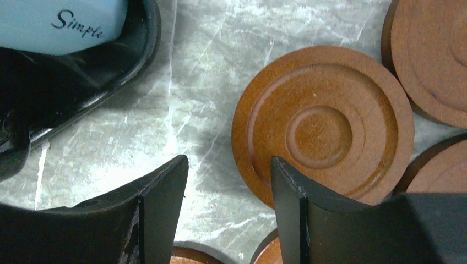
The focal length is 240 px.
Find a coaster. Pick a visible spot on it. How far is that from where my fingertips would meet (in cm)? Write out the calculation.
Where the fingertips would meet: at (228, 161), depth ≈ 14.9 cm
Coaster: at (323, 115), depth ≈ 14.6 cm
Forward = object depth - fingertip depth = 14.6 - 14.9 = -0.3 cm
Right of the fingertips ≈ 5.8 cm
Down from the fingertips ≈ -2.8 cm
Distance = √(forward² + right² + down²) = √((-0.3)² + 5.8² + (-2.8)²) = 6.4 cm
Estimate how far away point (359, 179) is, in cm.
14.9
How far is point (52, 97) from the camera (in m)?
0.17
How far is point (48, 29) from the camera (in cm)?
10.3
